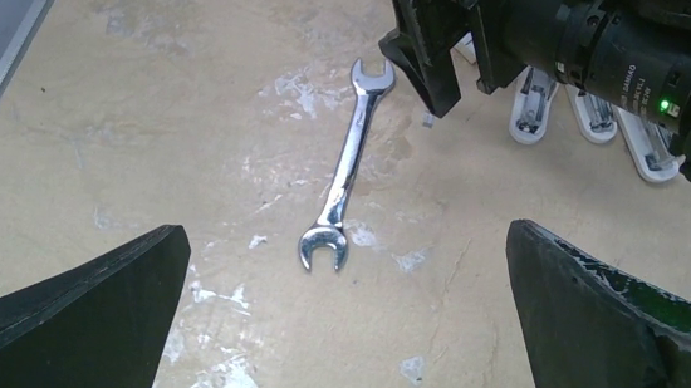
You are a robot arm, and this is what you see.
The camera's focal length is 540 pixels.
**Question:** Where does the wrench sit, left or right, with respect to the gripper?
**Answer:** left

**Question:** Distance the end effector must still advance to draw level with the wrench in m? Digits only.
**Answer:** 0.121

